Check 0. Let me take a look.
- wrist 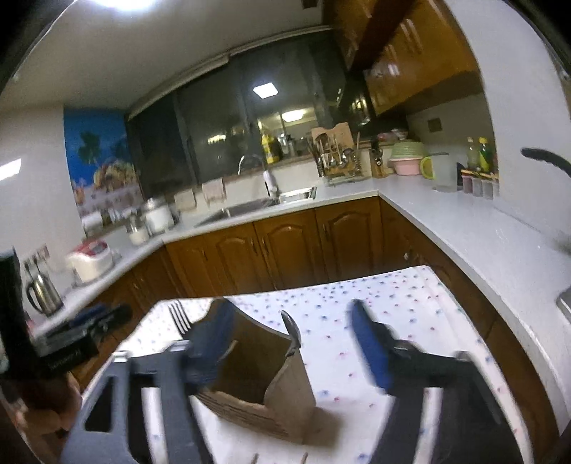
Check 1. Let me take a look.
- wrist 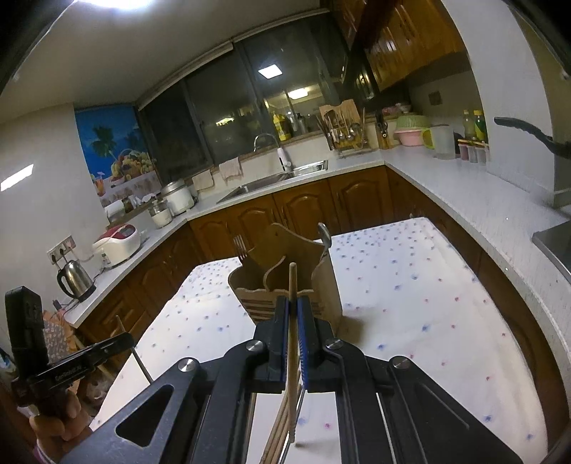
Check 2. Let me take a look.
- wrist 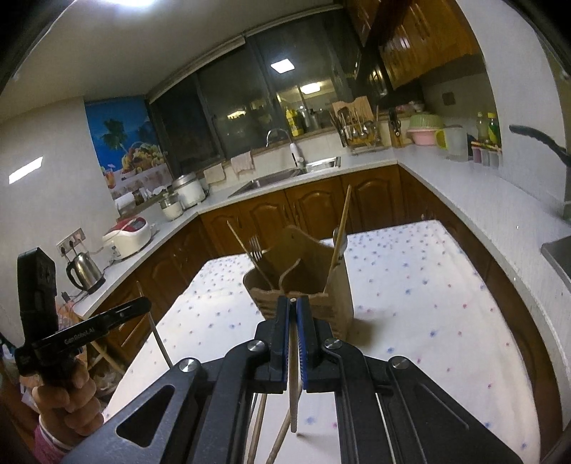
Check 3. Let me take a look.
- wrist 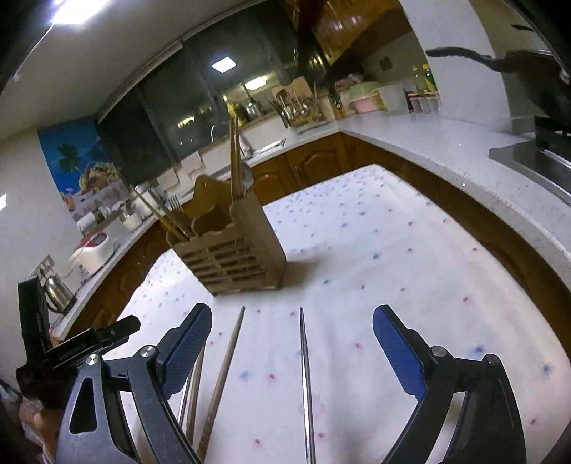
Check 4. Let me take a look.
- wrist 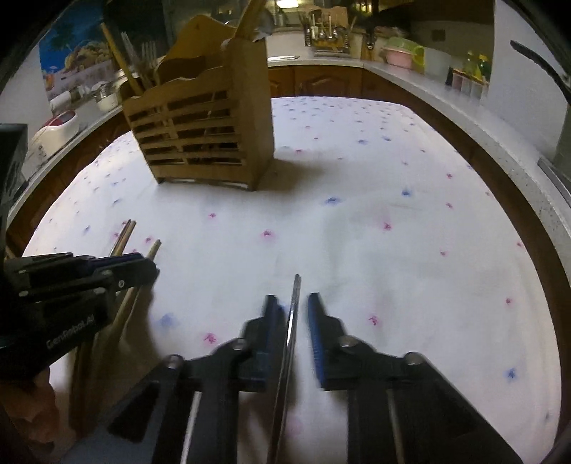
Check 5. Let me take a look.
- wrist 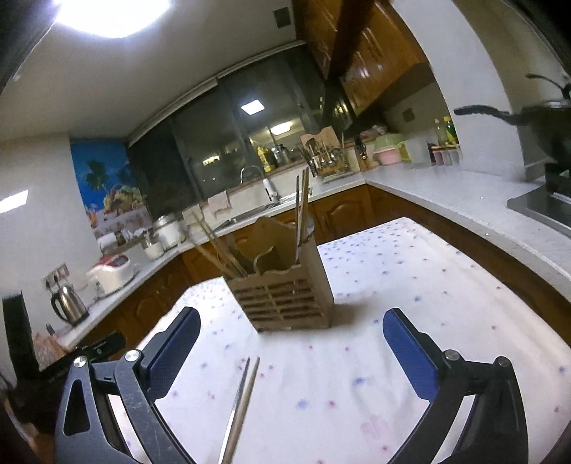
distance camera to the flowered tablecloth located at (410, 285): 32 centimeters.
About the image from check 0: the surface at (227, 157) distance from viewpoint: 178 centimeters.
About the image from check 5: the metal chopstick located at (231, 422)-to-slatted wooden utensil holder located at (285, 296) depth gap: 12 centimeters.
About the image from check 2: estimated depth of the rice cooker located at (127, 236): 102 centimeters.
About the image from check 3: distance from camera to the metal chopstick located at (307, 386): 18 centimeters.
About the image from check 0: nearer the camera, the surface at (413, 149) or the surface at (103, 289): The surface at (103, 289).
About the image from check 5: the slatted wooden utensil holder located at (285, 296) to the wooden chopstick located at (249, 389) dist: 15 centimeters.
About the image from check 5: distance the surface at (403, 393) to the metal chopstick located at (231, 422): 21 centimeters.
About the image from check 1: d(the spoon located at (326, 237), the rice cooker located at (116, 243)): 125 centimeters.
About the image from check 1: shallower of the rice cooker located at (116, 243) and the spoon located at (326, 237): The spoon.
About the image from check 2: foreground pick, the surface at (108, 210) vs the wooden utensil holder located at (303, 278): The wooden utensil holder located at (303, 278).
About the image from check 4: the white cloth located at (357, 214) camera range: 16 centimeters.
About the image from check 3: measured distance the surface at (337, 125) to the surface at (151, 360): 141 centimeters.
